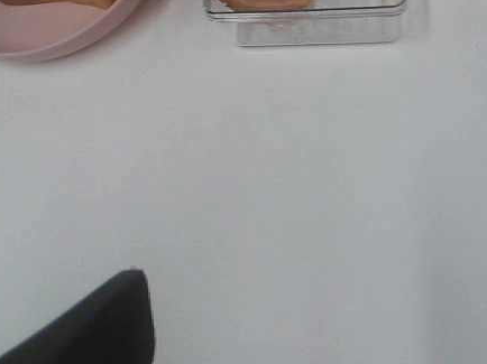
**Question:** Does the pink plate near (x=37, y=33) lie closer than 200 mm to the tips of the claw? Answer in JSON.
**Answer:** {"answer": false}

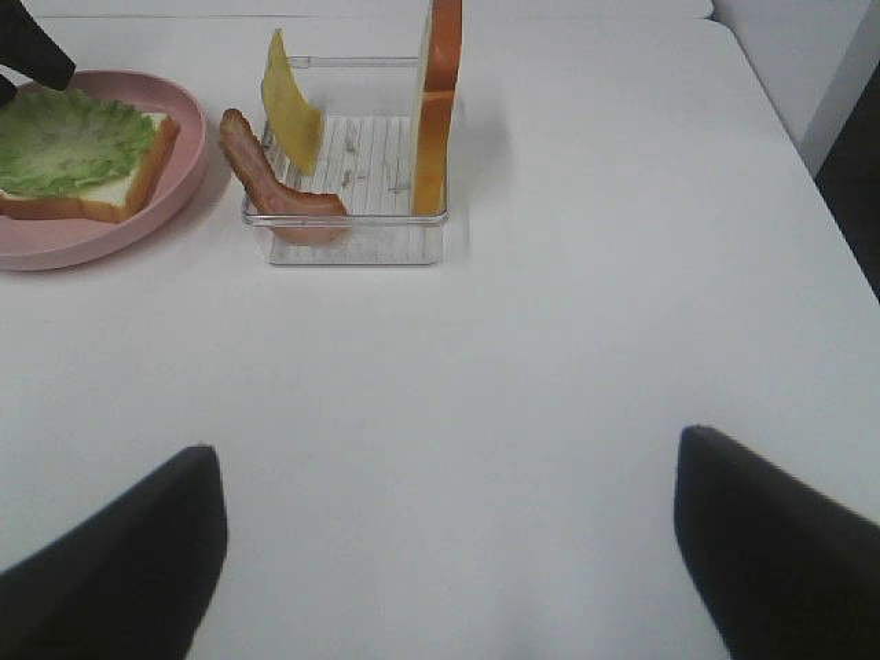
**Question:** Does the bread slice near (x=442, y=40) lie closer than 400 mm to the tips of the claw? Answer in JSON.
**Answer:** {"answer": true}

